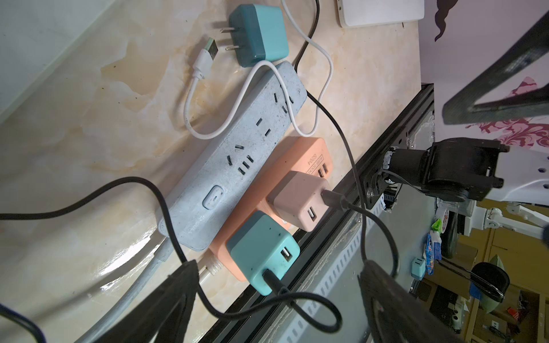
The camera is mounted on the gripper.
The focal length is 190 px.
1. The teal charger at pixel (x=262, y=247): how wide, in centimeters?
4.8 centimeters
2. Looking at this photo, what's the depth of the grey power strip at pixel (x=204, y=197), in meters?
0.147 meters
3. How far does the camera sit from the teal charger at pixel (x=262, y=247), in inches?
5.4 inches
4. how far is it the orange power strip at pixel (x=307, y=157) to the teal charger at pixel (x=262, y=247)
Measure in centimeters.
10.6 centimeters
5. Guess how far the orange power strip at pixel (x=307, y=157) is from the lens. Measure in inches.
8.3 inches
